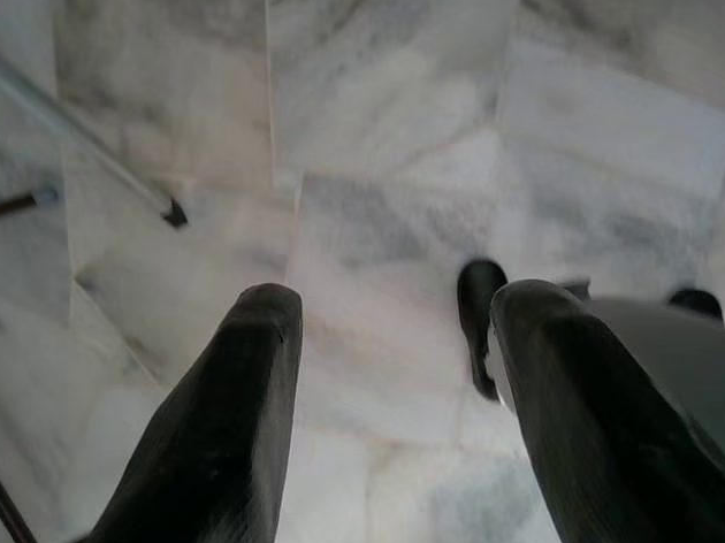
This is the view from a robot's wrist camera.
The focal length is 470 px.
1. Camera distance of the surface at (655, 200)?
~23.6 inches
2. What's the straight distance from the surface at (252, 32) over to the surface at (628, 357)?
~26.5 inches
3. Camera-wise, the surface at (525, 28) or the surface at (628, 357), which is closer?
the surface at (628, 357)
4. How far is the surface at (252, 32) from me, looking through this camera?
~24.5 inches
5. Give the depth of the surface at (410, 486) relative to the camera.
~26.1 inches
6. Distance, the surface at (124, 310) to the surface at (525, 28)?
~26.1 inches
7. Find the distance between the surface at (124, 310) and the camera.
~26.6 inches
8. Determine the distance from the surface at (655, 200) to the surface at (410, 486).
~19.9 inches
